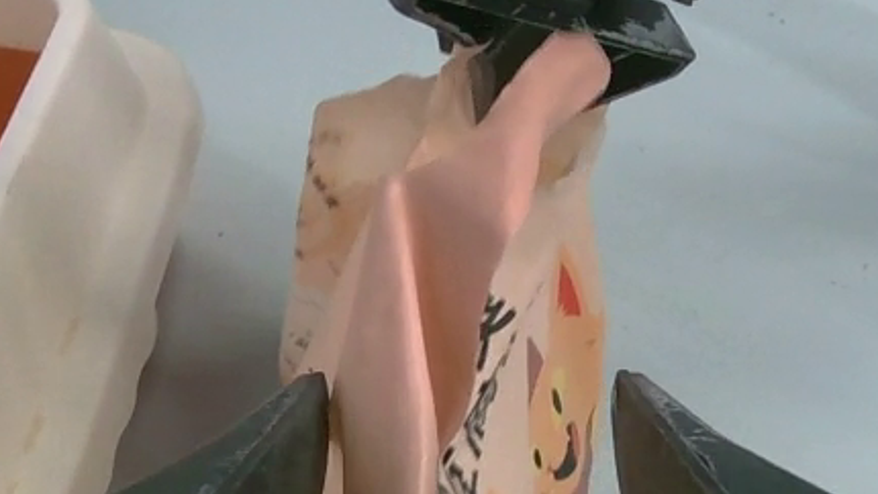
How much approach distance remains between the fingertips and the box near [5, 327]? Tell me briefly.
Still 86 millimeters.
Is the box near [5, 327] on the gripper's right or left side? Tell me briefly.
The box near [5, 327]? left.
